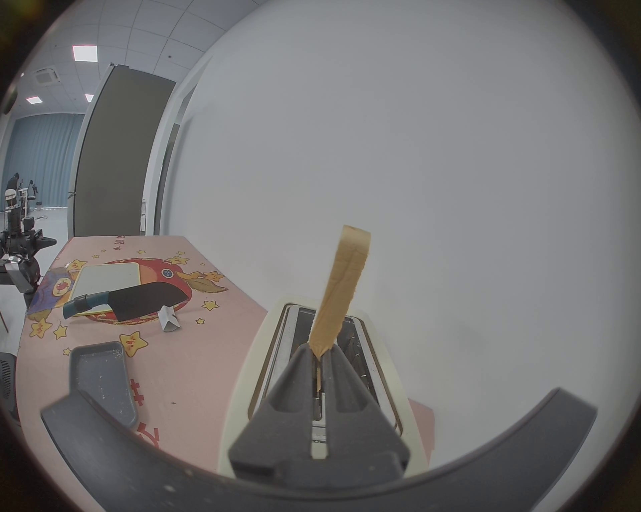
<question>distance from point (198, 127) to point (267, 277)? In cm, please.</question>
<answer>about 102.0 cm</answer>
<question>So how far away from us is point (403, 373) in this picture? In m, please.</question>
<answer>about 0.255 m</answer>
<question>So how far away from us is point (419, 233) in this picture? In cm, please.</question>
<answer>about 23.8 cm</answer>
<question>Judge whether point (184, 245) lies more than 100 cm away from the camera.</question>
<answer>no</answer>
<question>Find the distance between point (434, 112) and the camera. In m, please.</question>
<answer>about 0.205 m</answer>
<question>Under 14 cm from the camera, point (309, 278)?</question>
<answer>no</answer>
